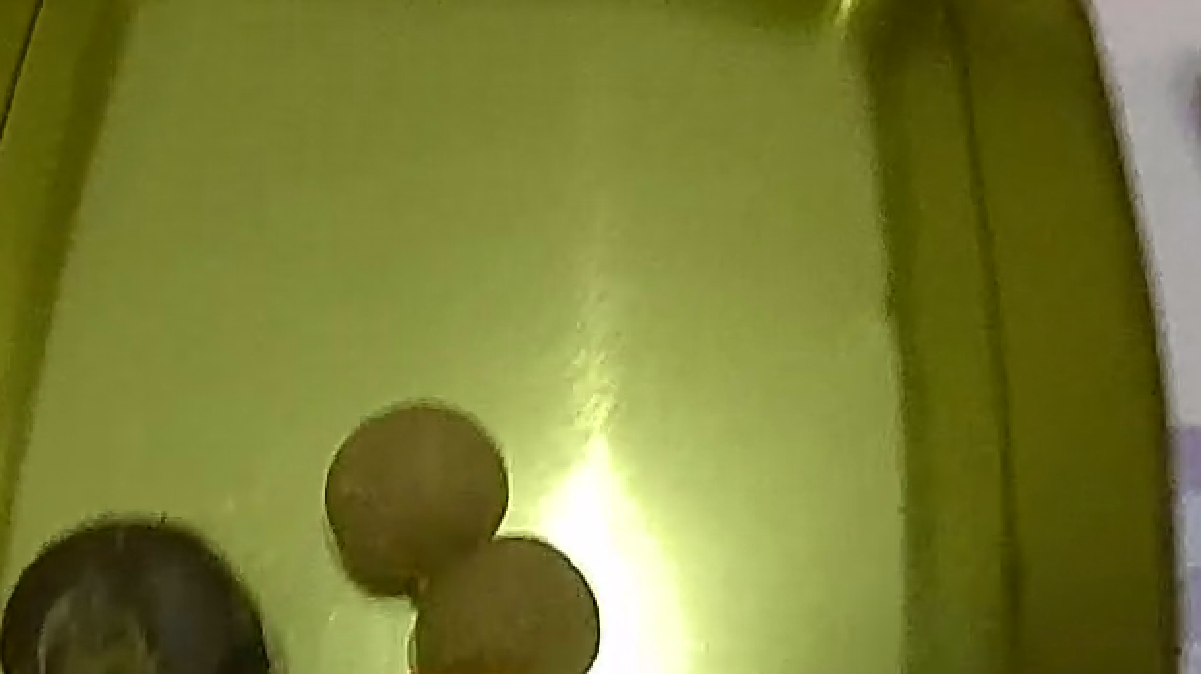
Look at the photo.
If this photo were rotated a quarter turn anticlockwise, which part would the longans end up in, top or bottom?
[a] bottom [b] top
a
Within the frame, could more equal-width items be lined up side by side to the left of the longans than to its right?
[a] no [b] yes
a
